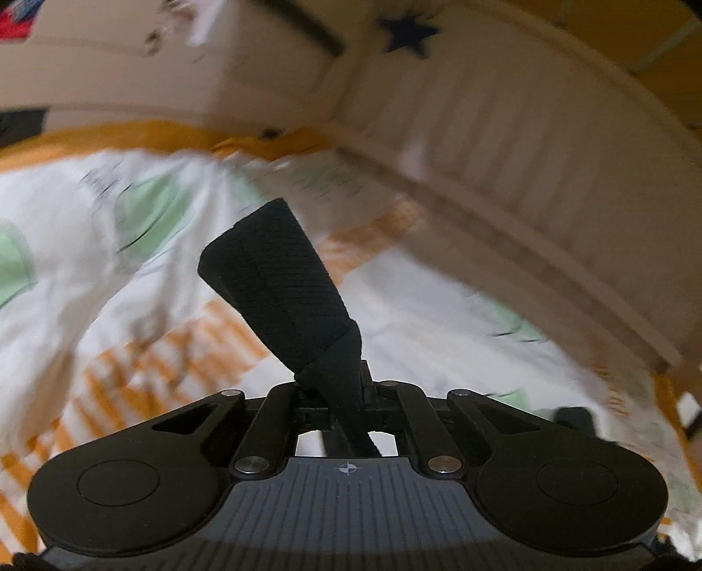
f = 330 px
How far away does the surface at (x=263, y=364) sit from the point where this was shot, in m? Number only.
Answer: 0.332
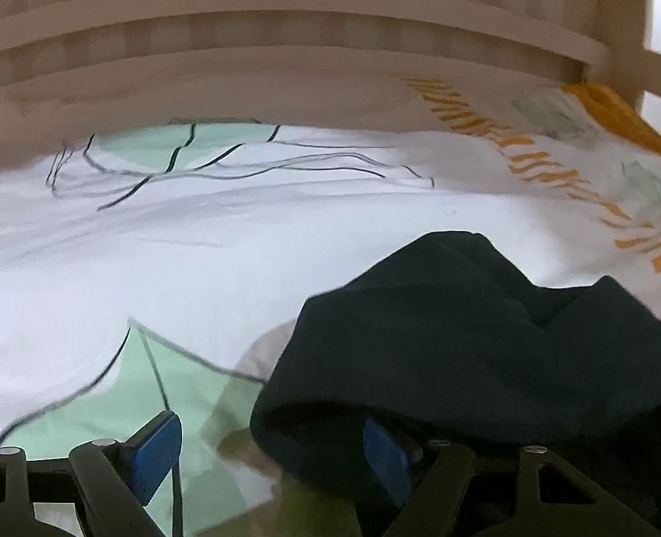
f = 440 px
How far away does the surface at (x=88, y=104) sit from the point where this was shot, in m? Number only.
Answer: 0.577
